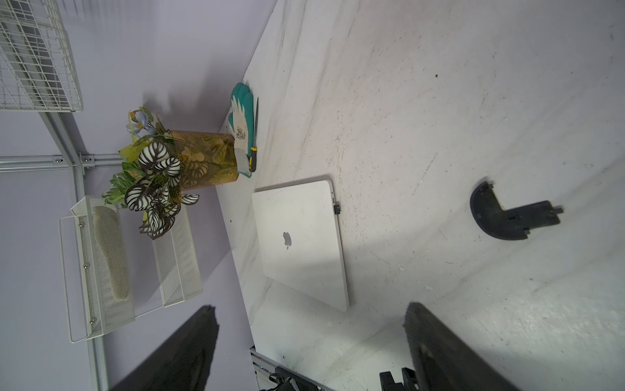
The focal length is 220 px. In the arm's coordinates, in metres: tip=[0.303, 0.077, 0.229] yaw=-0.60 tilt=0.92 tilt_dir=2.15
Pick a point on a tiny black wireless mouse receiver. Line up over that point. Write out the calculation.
Tiny black wireless mouse receiver: at (337, 209)
Going straight down, the gripper lands at: (468, 221)
Gap right in the image ≈ -0.181 m
Gap up in the image ≈ -0.021 m (as if seen from straight overhead; perspective puts the point's pixel above the landing spot)
Image right, in the arm's axes = (cos(yaw), sin(yaw)) = (cos(-0.60), sin(-0.60)) = (0.825, -0.565)
Image up, in the arm's axes = (-sin(yaw), cos(yaw)) = (0.565, 0.825)
Move = gap right × image right + gap up × image up = -0.181 × (0.825, -0.565) + (-0.021) × (0.565, 0.825) = (-0.161, 0.085) m
Target = tip + move = (0.303, 0.077) + (-0.161, 0.085) = (0.142, 0.162) m
Length of the move = √((-0.161)² + 0.085²) = 0.182 m
Already lined up (within 0.02 m)? 0.182 ≥ 0.02, so no
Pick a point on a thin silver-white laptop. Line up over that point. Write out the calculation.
Thin silver-white laptop: at (304, 267)
Going straight down, the gripper lands at: (468, 221)
Gap right in the image ≈ -0.264 m
Gap up in the image ≈ -0.152 m
Image right, in the arm's axes = (cos(yaw), sin(yaw)) = (cos(-0.60), sin(-0.60)) = (0.825, -0.565)
Image up, in the arm's axes = (-sin(yaw), cos(yaw)) = (0.565, 0.825)
Move = gap right × image right + gap up × image up = -0.264 × (0.825, -0.565) + (-0.152) × (0.565, 0.825) = (-0.304, 0.024) m
Target = tip + move = (0.303, 0.077) + (-0.304, 0.024) = (-0.001, 0.101) m
Length of the move = √((-0.304)² + 0.024²) = 0.305 m
Already lined up (within 0.02 m)? 0.305 ≥ 0.02, so no
